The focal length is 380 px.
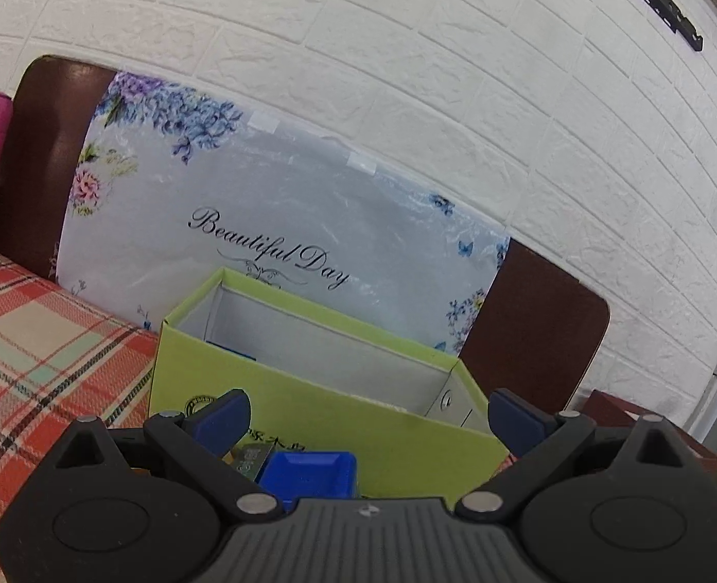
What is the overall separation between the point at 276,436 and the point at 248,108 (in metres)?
0.307

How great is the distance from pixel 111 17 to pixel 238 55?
0.636ft

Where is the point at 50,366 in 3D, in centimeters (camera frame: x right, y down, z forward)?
(-25.3, 6.0, 23.3)

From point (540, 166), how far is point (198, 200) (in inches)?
15.59

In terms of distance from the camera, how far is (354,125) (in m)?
0.383

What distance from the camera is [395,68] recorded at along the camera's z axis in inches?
14.56

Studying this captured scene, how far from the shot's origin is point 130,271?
1.203ft

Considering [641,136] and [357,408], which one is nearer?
[357,408]

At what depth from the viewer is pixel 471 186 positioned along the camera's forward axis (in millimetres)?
415

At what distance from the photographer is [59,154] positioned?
31.8 centimetres

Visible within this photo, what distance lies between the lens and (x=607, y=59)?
0.385 meters

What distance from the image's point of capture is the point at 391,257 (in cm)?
39.7

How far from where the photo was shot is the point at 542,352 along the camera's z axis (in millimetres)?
455

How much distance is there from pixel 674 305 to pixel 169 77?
830mm

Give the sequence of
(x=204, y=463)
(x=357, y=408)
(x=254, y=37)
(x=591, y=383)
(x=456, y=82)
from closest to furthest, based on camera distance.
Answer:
1. (x=204, y=463)
2. (x=357, y=408)
3. (x=254, y=37)
4. (x=456, y=82)
5. (x=591, y=383)

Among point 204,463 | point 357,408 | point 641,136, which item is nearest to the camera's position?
point 204,463

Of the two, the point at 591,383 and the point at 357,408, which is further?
the point at 591,383

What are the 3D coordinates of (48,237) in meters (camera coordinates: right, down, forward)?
(-0.368, -0.066, 0.339)

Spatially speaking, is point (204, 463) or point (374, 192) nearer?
point (204, 463)

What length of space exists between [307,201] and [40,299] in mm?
310

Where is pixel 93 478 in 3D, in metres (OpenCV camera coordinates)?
(-0.054, 0.037, 0.057)

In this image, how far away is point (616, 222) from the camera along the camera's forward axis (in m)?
0.451

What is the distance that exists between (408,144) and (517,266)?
18.8cm
